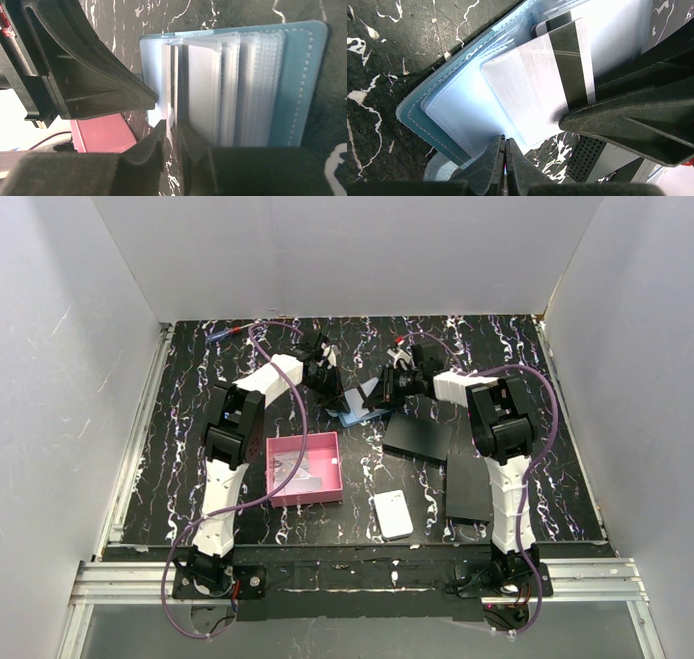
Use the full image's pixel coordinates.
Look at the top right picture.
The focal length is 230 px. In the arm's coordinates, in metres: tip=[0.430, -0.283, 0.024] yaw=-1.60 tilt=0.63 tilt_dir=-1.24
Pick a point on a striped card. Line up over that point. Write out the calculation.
Striped card: at (536, 78)
Spot straight below the gripper: (497, 133)
Offset right in the image: about 0.016 m
Offset up in the image: about 0.045 m
Image right, in the arm's axes = (cos(yaw), sin(yaw)) = (cos(-1.60), sin(-1.60)) = (-0.029, -1.000)
Image up, in the arm's axes = (-sin(yaw), cos(yaw)) = (1.000, -0.029)
Move = offset right * image right + offset up * image up = 0.016 * (-0.029, -1.000) + 0.045 * (1.000, -0.029) = (0.045, -0.017) m
New position = tip + move = (0.430, -0.283) + (0.045, -0.017) = (0.475, -0.300) m
Distance to move = sqrt(0.045^2 + (-0.017)^2) = 0.048 m
Lined up already (within 0.02 m)? 0.048 >= 0.02, so no
